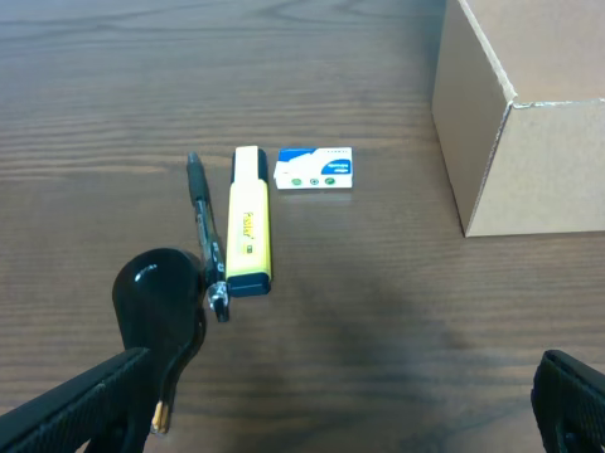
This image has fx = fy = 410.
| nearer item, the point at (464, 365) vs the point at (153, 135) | The point at (464, 365). |
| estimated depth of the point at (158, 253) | 24 centimetres. |
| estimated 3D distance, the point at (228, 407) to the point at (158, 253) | 10 centimetres. |
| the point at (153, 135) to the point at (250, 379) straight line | 22 centimetres. |
